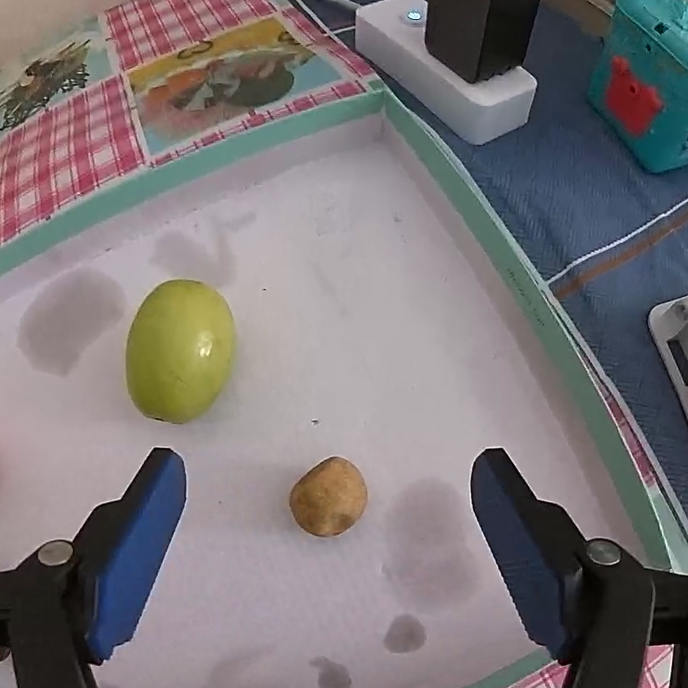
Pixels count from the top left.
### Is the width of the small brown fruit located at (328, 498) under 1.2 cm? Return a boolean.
false

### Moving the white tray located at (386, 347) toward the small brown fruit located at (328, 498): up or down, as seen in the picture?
down

